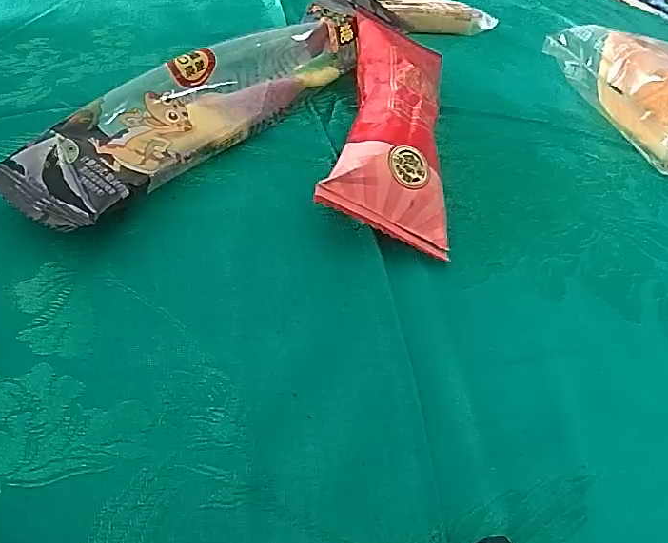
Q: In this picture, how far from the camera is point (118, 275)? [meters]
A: roughly 0.149 meters
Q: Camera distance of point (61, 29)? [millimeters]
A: roughly 272 millimeters
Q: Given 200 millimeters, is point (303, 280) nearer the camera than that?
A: yep
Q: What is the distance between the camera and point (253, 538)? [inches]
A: roughly 4.1 inches
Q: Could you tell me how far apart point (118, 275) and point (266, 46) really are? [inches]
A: roughly 4.3 inches
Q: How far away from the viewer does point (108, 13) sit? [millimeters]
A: roughly 291 millimeters
